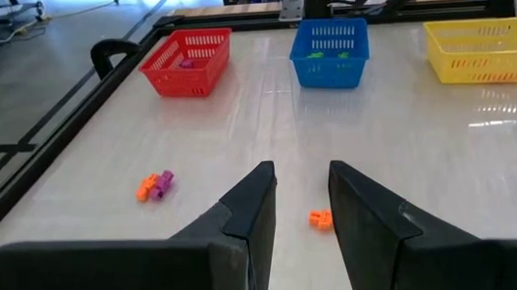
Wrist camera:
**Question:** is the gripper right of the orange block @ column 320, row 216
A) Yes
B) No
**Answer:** B)

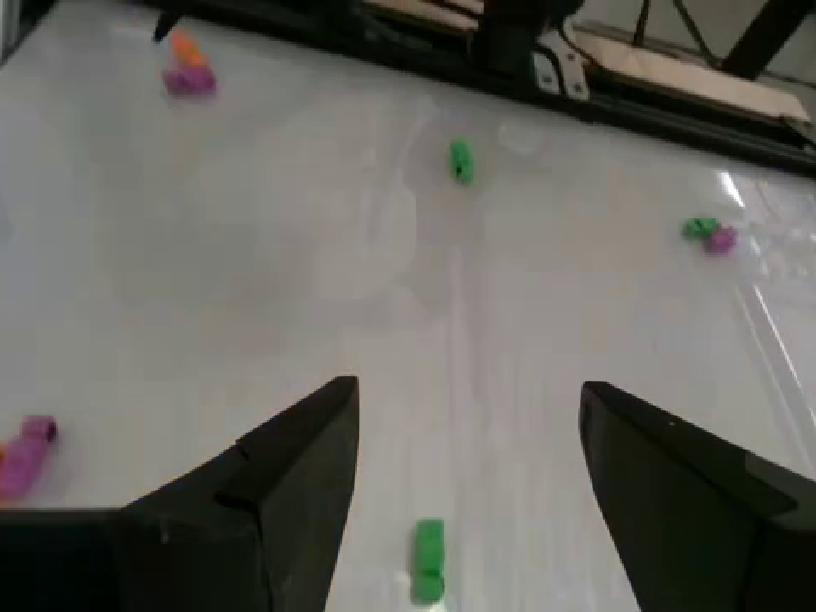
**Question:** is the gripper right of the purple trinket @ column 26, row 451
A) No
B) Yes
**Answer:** B)

